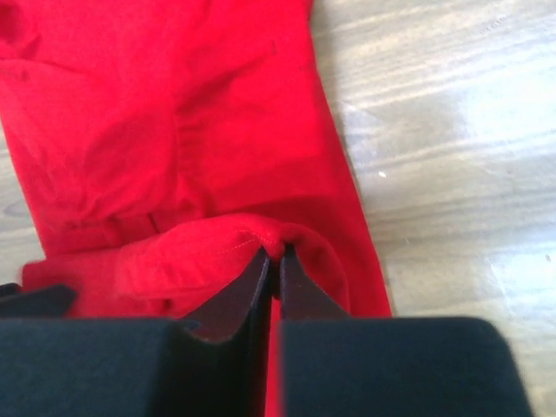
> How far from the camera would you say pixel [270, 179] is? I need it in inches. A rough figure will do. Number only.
7
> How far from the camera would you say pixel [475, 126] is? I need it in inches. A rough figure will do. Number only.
6
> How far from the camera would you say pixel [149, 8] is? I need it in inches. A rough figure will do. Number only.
8
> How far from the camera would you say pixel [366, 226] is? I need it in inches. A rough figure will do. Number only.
7
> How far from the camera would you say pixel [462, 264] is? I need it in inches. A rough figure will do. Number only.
7
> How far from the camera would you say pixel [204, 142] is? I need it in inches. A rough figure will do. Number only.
8
